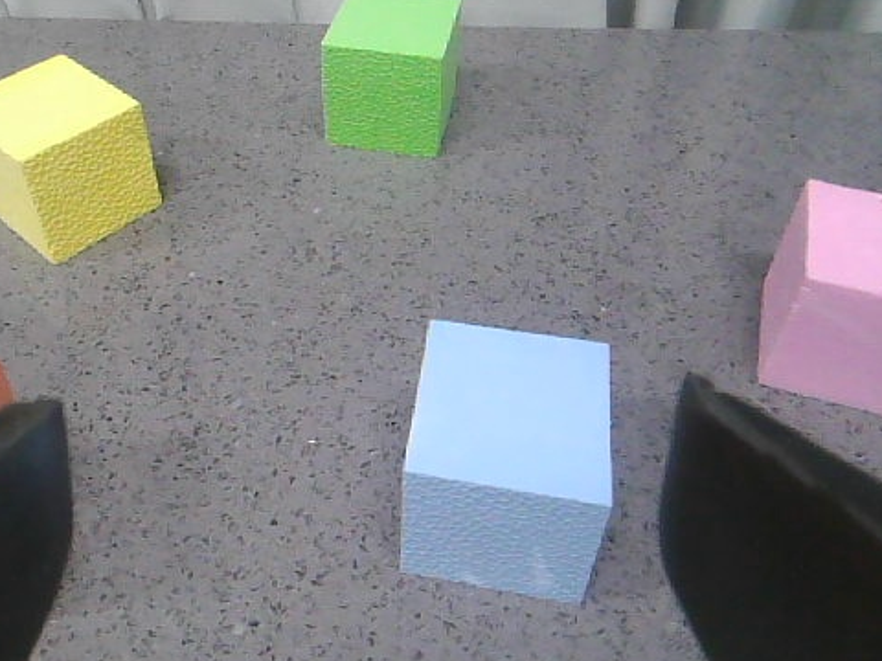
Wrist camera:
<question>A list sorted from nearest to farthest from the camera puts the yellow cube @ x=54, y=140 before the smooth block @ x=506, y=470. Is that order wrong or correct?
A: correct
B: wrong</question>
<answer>B</answer>
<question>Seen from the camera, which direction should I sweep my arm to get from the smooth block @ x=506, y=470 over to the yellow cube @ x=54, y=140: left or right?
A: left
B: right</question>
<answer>A</answer>
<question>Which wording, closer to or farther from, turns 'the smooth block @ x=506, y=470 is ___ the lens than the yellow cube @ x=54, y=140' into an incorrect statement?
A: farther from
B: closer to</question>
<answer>A</answer>
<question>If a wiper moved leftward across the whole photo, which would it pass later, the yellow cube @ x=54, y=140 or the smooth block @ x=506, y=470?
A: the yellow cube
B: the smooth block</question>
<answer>A</answer>
